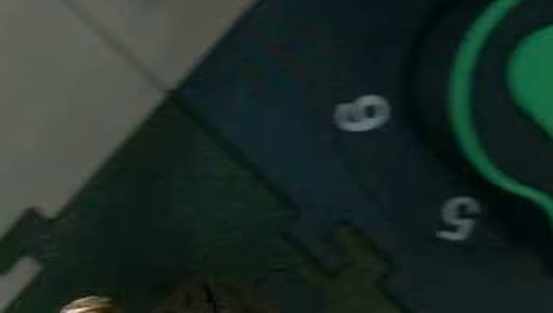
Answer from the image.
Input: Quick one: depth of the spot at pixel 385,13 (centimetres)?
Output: The range from the camera to the spot at pixel 385,13 is 14.9 cm.
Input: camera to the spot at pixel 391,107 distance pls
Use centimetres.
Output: The distance from the camera to the spot at pixel 391,107 is 15.4 cm.
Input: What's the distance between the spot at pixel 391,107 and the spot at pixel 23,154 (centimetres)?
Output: The distance of the spot at pixel 391,107 from the spot at pixel 23,154 is about 7.8 cm.
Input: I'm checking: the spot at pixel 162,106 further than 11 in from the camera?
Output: no
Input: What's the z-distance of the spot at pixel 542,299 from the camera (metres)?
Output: From the viewpoint of this photo, the spot at pixel 542,299 is 0.169 m away.
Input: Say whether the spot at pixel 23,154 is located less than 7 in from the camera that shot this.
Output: yes
